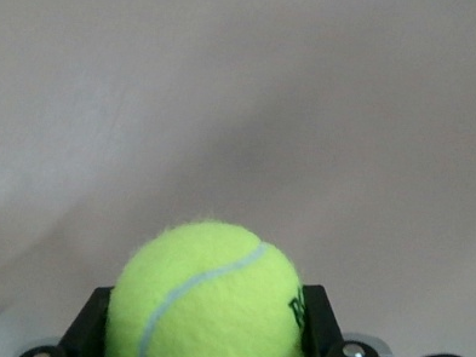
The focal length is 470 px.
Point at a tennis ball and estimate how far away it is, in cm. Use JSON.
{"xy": [204, 327], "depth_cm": 12.2}
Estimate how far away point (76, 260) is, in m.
0.504
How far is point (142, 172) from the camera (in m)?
0.453
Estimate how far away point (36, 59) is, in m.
0.421
